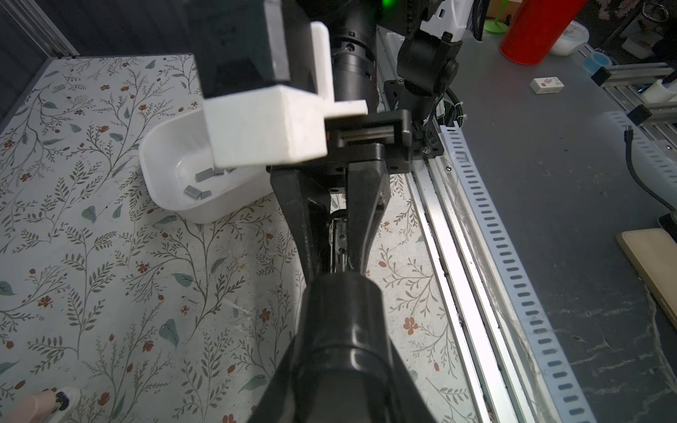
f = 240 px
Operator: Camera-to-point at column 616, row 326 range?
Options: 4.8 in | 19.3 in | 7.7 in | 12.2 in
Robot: 12.2 in
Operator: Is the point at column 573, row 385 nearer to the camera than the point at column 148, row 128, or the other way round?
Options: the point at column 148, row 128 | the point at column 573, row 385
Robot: the point at column 573, row 385
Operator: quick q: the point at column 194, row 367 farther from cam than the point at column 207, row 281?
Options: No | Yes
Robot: No
